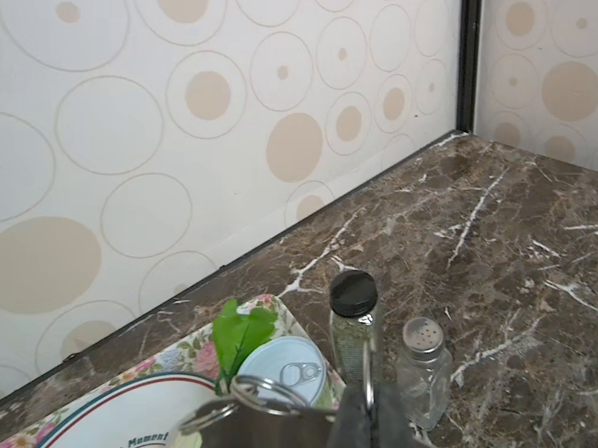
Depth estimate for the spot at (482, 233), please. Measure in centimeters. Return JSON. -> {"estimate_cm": 52.5}
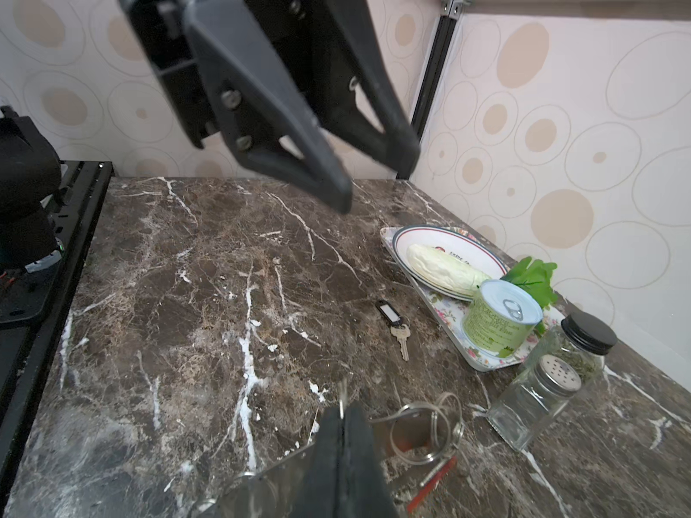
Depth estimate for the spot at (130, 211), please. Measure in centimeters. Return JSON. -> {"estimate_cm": 46.3}
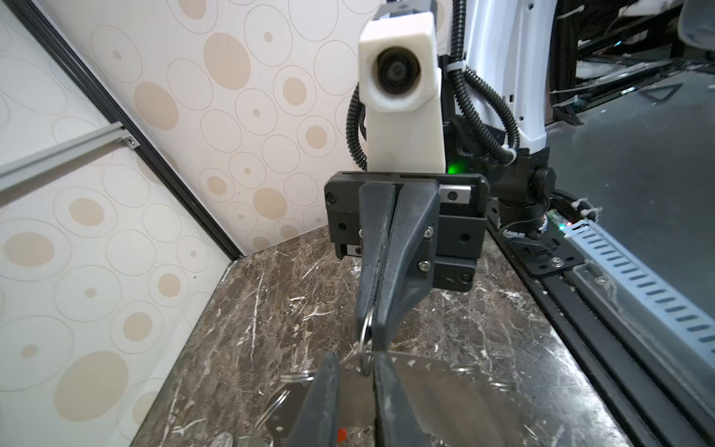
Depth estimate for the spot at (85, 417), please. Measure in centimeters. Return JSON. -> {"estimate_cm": 43.4}
